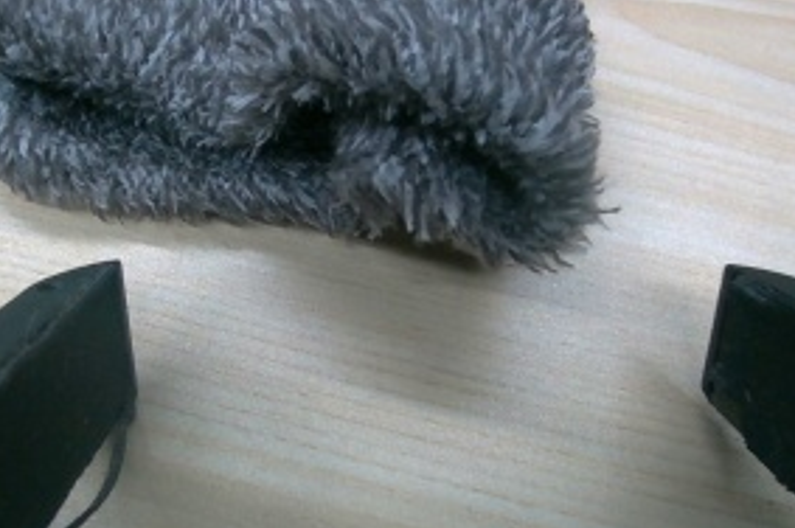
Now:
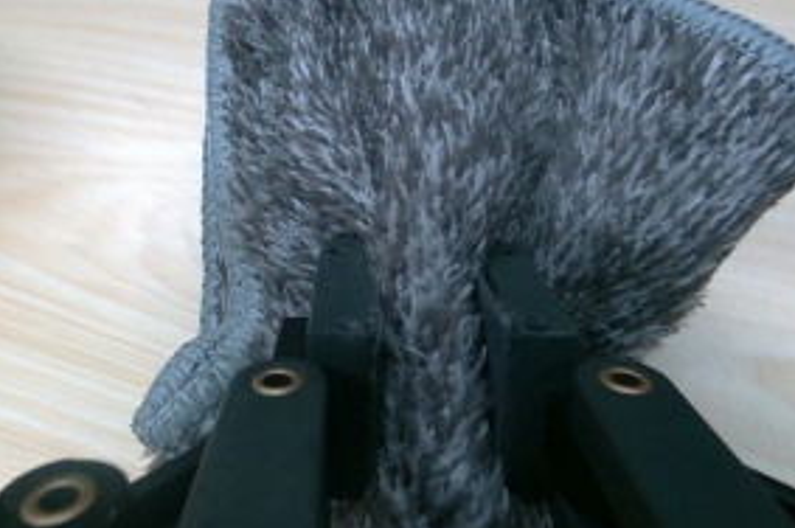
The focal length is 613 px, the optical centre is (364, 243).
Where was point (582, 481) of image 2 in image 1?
on the gripper
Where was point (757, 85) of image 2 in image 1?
out of view
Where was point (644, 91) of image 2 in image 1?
out of view
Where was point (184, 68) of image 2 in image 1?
out of view
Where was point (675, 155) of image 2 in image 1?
out of view
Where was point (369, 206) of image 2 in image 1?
out of view
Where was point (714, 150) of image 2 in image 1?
out of view
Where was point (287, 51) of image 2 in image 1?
out of view
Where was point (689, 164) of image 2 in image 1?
out of view
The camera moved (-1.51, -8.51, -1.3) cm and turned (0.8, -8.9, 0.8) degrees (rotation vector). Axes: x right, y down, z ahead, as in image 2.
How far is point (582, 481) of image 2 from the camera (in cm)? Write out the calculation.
Match in image 1: it moves with the camera, so can't triangulate
Depth ≈ 6.9 cm
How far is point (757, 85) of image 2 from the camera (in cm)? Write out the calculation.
Match in image 1: out of view, so can't triangulate
Depth ≈ 9.4 cm
